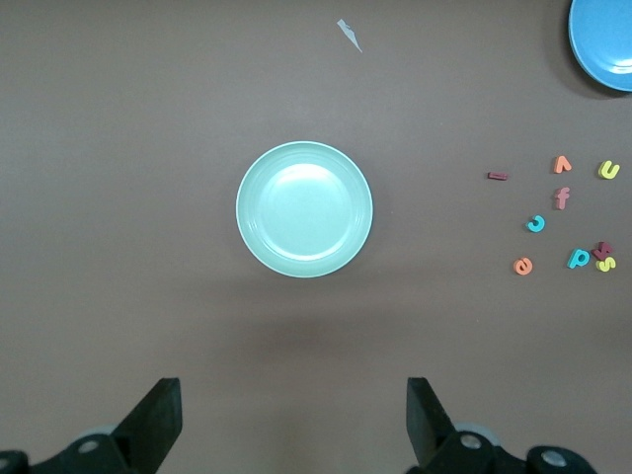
What distance separates pixel (600,369) from pixel (543,49)?
A) 932 millimetres
B) 508 millimetres

B

I'd like the distance from the camera to pixel (512,197).
A) 408 millimetres
B) 577 millimetres
C) 816 millimetres

B

the depth at pixel (600,369)?
A) 1249 millimetres
B) 303 millimetres
C) 615 millimetres

C

Pixel (543,49) closer than 1000 millimetres to the lens?
A) Yes
B) No

A

